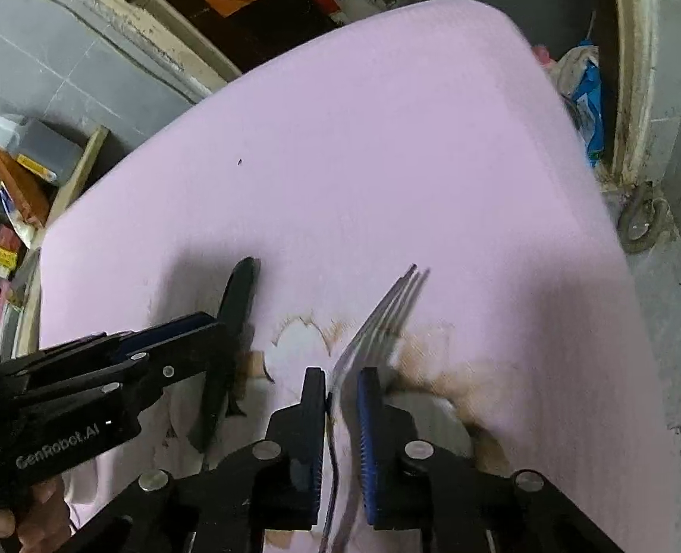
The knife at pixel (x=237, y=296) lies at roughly 172 millimetres from the camera.
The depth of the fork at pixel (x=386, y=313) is 135 millimetres.
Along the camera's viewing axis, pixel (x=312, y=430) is 89 millimetres out.
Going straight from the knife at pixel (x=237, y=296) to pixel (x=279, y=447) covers 104 millimetres.
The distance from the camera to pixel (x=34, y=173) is 502 millimetres.
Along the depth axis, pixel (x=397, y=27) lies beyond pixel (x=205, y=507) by 119 millimetres.
